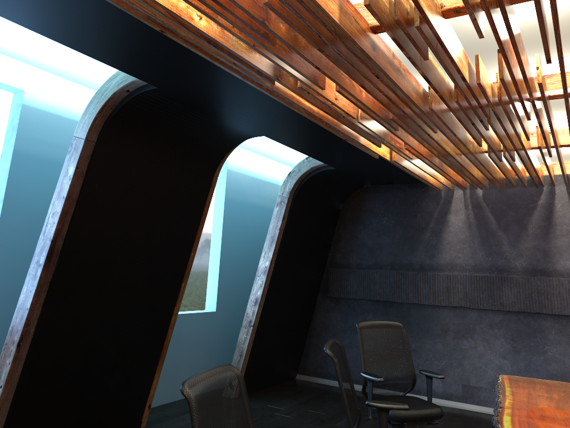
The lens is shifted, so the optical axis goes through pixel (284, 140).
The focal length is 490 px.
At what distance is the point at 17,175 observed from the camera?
4739 millimetres

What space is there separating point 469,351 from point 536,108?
4.36 meters

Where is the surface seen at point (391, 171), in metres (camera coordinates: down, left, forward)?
(0.42, -1.45, 6.65)

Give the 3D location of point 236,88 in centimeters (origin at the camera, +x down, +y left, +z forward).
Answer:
(-41, 38, 382)

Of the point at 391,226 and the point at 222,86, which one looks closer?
the point at 222,86

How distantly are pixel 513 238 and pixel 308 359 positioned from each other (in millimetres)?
3657

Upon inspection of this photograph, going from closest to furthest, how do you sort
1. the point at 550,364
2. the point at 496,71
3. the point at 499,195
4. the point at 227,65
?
the point at 227,65, the point at 496,71, the point at 550,364, the point at 499,195

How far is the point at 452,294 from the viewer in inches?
271

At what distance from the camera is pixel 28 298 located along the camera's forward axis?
12.9ft

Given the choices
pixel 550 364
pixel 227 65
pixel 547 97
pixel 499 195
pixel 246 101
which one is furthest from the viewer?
pixel 499 195

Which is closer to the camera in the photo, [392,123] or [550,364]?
[392,123]

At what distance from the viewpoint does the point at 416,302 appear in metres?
7.11

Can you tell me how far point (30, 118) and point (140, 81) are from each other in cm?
173

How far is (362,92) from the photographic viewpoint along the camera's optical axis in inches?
143

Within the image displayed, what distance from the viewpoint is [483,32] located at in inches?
101

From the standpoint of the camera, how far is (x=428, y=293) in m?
7.05

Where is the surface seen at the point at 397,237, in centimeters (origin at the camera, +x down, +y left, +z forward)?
(148, -173, 751)

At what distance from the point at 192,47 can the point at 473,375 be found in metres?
6.02

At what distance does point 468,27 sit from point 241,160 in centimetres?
480

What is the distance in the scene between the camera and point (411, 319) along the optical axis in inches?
280

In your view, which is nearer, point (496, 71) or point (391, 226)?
point (496, 71)

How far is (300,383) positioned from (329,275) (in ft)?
5.49

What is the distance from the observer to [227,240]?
7.41 metres
